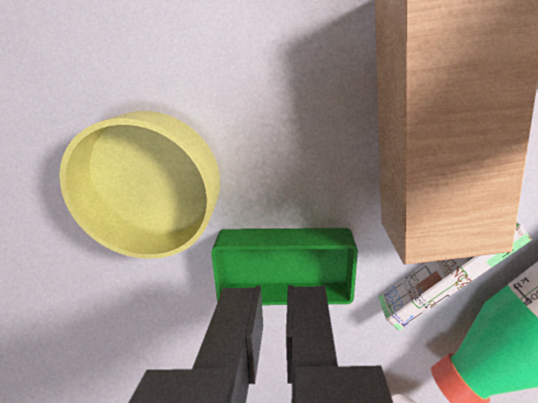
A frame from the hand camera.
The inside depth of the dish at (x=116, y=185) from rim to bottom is 2 cm.
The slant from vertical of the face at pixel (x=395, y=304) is 0°.
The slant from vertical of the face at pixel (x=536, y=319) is 31°.
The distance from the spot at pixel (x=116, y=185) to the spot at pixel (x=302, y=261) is 10 cm.
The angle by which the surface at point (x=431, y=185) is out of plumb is 90°.
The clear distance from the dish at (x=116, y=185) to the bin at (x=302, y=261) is 1 cm.
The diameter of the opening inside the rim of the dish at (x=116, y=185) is 6 cm.
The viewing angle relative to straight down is 22°.
